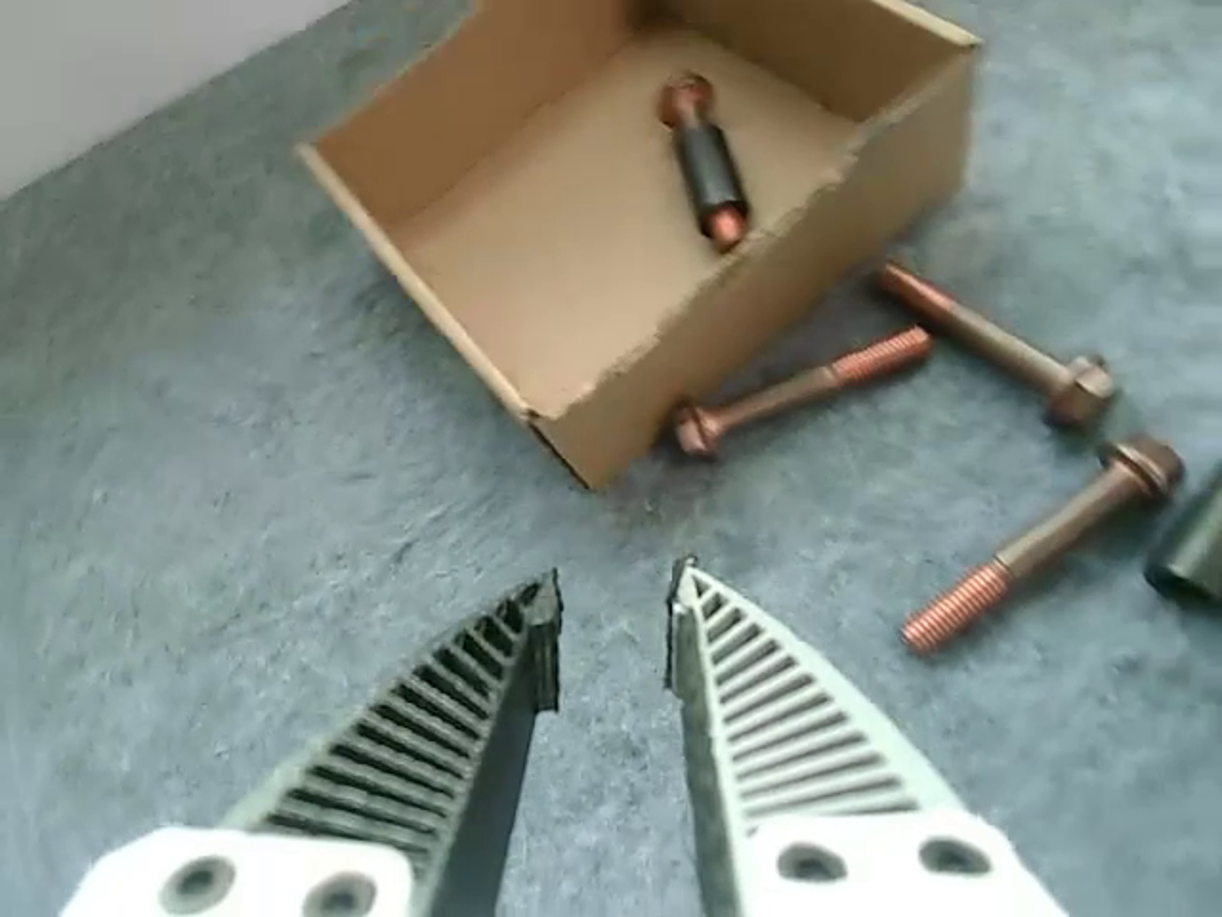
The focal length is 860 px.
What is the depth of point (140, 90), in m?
0.43
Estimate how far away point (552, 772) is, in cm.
22.8
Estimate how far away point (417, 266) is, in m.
0.32
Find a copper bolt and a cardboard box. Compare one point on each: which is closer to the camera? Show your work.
Copper bolt: pixel (701, 428), depth ≈ 23.9 cm
Cardboard box: pixel (506, 172), depth ≈ 32.6 cm
Compare the depths: 23.9 < 32.6
Answer: copper bolt
